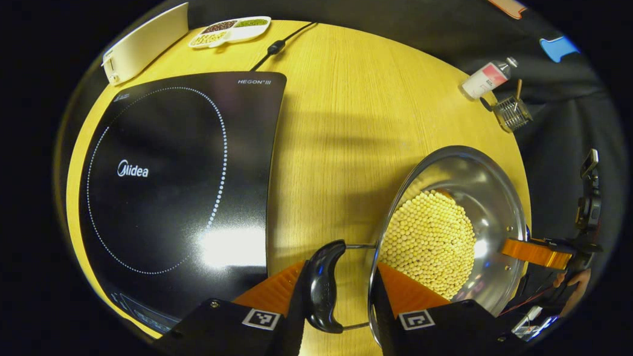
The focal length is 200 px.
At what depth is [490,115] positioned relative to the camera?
1.035 ft

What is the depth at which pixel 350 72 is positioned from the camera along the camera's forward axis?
0.251 meters

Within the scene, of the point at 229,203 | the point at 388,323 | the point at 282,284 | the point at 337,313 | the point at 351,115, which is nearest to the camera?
the point at 388,323

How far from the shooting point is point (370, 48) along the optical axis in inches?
11.51

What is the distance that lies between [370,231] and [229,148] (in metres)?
0.157

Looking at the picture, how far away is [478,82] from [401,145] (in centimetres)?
31.1

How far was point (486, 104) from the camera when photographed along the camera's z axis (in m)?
0.328

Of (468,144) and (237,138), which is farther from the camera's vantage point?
(468,144)

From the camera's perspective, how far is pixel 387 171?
207 millimetres

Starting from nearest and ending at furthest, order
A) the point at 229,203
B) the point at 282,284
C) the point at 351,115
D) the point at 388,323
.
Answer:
the point at 388,323, the point at 282,284, the point at 229,203, the point at 351,115

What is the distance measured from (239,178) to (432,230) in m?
0.202

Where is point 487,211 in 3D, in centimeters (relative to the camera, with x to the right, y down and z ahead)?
(23.0, 5.0, 18.2)

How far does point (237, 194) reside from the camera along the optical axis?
130 millimetres

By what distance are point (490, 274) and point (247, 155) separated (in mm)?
337

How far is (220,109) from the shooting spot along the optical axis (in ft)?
0.483

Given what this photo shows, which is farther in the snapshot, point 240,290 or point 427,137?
point 427,137

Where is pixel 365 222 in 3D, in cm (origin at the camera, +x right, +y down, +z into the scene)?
(4.9, 5.1, 18.5)

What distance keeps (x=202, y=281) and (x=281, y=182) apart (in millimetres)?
124

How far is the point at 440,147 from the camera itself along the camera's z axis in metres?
0.235

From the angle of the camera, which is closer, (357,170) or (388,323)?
(388,323)

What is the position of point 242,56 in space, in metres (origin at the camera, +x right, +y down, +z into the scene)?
(-0.122, -0.211, 0.228)

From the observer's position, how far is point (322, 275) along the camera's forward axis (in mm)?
104

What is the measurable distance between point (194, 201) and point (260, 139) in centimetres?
7.4
